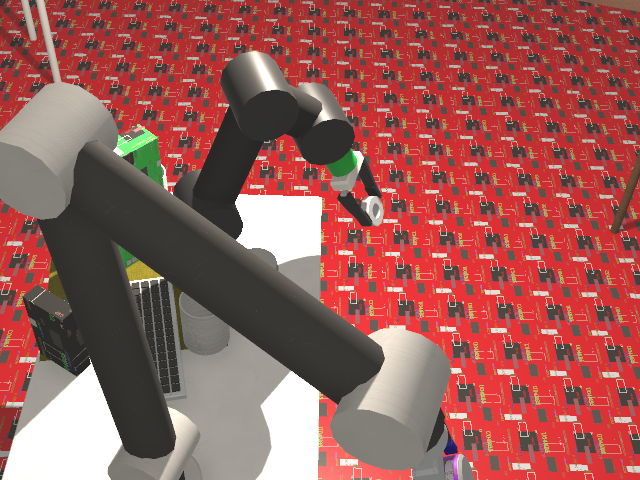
Question: distance camera the mug @ (202, 329)
(A) 1.66 m
(B) 5.28 m
(C) 2.96 m
Answer: (A) 1.66 m

Question: distance camera the box @ (56, 330)
(A) 2.64 m
(B) 1.59 m
Answer: (B) 1.59 m

Question: distance camera the spot at (461, 210)
(A) 1.78 m
(B) 3.07 m
(C) 1.03 m
Answer: (B) 3.07 m

Question: distance camera the spot at (60, 350)
(A) 0.85 m
(B) 0.44 m
(C) 0.23 m
(D) 1.64 m
Answer: (D) 1.64 m

Question: distance camera the spot at (275, 449)
(A) 3.21 m
(B) 1.58 m
(C) 2.25 m
Answer: (B) 1.58 m

